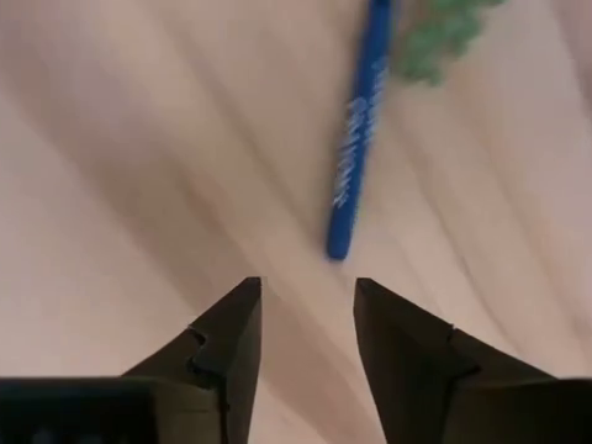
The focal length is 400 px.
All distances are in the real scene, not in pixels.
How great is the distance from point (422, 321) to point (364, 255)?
0.194 ft

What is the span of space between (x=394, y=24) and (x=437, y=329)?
0.277 feet

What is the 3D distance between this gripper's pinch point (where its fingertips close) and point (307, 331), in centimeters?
4.2

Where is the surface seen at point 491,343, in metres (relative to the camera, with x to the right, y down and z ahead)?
(0.075, 0.047, 0.157)

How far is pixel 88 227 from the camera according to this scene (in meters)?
0.125

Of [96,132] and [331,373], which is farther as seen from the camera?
[331,373]

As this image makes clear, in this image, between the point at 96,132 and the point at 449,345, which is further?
the point at 96,132

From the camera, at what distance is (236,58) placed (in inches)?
4.44

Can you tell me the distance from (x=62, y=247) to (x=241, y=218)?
0.059 metres

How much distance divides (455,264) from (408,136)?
50 millimetres

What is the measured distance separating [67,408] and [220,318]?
44mm

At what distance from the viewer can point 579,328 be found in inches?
6.26

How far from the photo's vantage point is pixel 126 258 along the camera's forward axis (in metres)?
0.130

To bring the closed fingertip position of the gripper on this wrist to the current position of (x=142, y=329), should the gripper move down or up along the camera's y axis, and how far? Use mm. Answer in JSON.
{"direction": "down", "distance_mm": 19}

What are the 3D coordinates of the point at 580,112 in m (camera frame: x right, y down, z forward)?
(0.089, -0.034, 0.129)

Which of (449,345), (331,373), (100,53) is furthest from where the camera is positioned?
(331,373)

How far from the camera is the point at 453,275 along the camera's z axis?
5.70 inches

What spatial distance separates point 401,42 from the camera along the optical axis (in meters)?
0.115

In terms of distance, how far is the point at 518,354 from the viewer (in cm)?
16.0

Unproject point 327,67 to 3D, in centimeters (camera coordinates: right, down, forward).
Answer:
(0.9, -4.5, 11.6)

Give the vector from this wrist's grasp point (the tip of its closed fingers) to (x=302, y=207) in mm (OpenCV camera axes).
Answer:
(-2, -24, 21)

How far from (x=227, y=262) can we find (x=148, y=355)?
0.048 m

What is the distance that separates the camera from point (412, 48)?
0.379ft

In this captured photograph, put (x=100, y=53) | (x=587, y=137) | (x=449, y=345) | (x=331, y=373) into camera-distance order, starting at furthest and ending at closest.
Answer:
(x=331, y=373), (x=587, y=137), (x=100, y=53), (x=449, y=345)

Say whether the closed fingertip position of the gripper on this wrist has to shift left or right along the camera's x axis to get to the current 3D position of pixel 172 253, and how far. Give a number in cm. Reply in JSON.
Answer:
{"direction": "left", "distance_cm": 4.6}

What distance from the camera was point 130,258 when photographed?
13.0 centimetres

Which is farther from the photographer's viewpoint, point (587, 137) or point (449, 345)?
point (587, 137)
